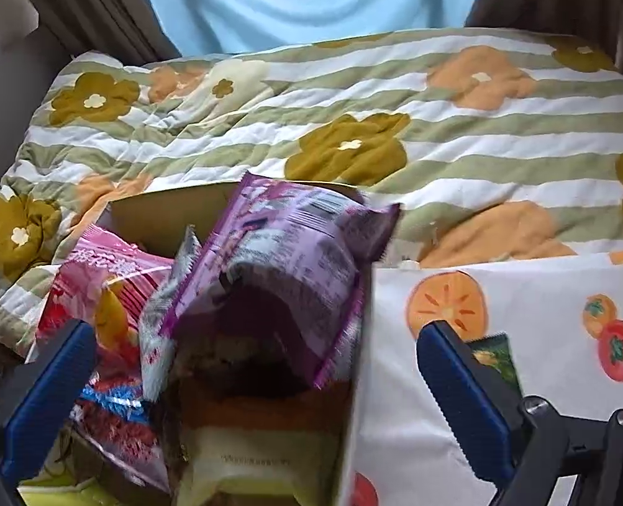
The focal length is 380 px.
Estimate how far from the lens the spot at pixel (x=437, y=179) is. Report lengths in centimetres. 63.5 cm
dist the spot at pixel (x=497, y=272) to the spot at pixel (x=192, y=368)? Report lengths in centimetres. 28.1 cm
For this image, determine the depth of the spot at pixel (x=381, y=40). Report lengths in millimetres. 915 mm
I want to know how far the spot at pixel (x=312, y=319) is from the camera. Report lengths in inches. 7.4 in
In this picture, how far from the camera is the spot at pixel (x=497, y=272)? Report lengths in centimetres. 33.9 cm
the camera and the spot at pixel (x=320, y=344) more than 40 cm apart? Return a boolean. false
